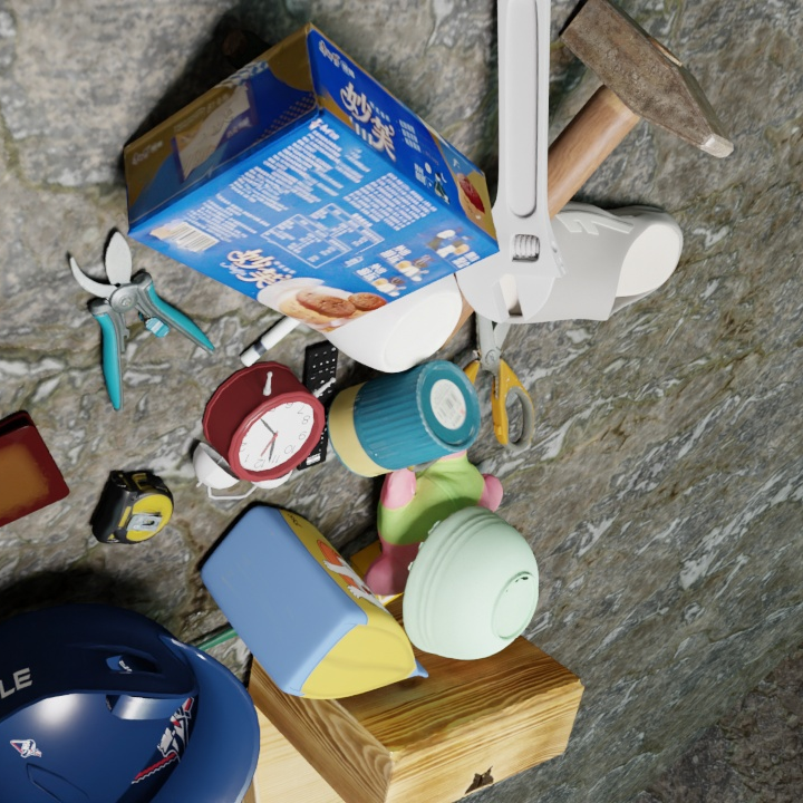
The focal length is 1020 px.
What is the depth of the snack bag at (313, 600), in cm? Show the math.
Opposite edges: (240, 515), (385, 686)
True span ≈ 21.3 cm
Span in the image = √((385 - 240)² + (686 - 515)²) = 224 px
Depth = focal length × true span / span in the image = 1020 × 21.3 / 224 = 97.0 cm
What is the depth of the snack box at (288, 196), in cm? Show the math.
Opposite edges: (153, 249), (390, 92)
True span ≈ 18.5 cm
Span in the image = √((390 - 153)² + (249 - 92)²) = 284 px
Depth = focal length × true span / span in the image = 1020 × 18.5 / 284 = 66.4 cm
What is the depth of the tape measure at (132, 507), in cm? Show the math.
Opposite edges: (92, 512), (173, 512)
True span ≈ 6.5 cm
Span in the image = 173 - 92 = 81 px
Depth = focal length × true span / span in the image = 1020 × 6.5 / 81 = 81.9 cm
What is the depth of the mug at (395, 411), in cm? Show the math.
Opposite edges: (330, 441), (478, 397)
True span ≈ 13.2 cm
Span in the image = √((478 - 330)² + (441 - 397)²) = 154 px
Depth = focal length × true span / span in the image = 1020 × 13.2 / 154 = 87.4 cm
